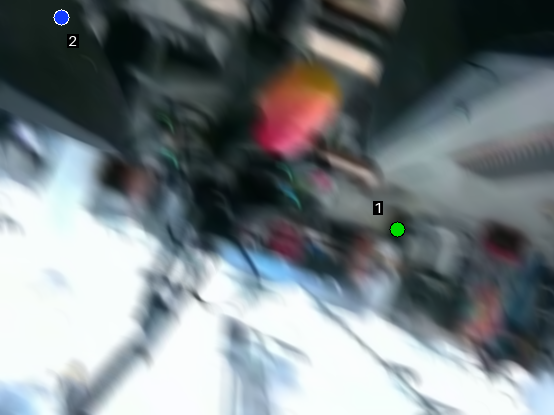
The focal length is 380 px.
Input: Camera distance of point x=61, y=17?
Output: I'd say 0.08 m.
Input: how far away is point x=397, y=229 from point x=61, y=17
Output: About 5.63 m apart.
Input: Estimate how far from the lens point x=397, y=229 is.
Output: 5.40 m, roughly.
